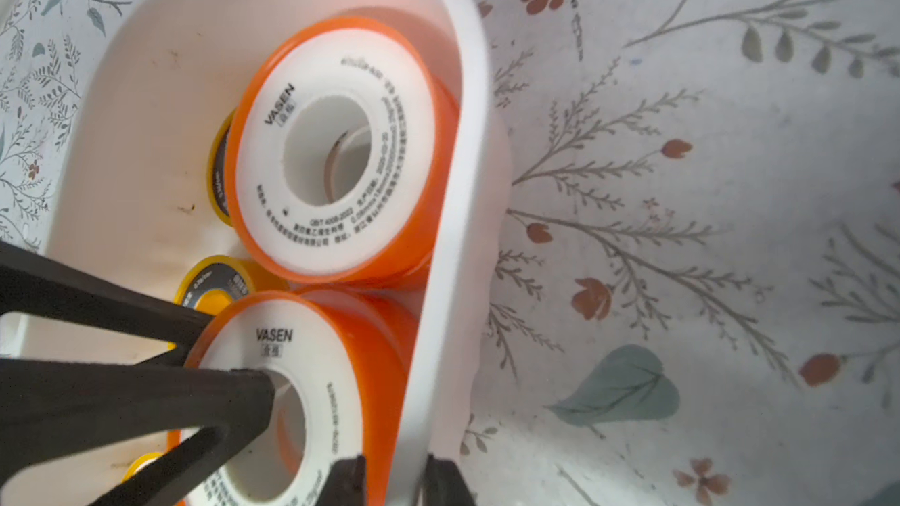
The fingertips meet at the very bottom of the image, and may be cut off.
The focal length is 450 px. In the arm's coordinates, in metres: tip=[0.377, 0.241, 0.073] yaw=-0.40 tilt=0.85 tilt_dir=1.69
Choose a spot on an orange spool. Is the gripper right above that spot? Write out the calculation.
Orange spool: at (346, 90)
Where the gripper would land: (395, 488)
Gap right in the image ~ -0.019 m
Gap up in the image ~ 0.093 m
Image right, in the arm's axes = (cos(yaw), sin(yaw)) = (cos(-0.40), sin(-0.40)) = (0.921, -0.389)
Image up, in the arm's axes = (-sin(yaw), cos(yaw)) = (0.389, 0.921)
Move = gap right * image right + gap up * image up = -0.019 * (0.921, -0.389) + 0.093 * (0.389, 0.921) = (0.019, 0.093) m
Goal = tip + move = (0.377, 0.241) + (0.019, 0.093) = (0.396, 0.334) m
Length of the move = sqrt(0.019**2 + 0.093**2) = 0.095 m
Lined up (within 0.02 m)? 0.095 >= 0.02, so no
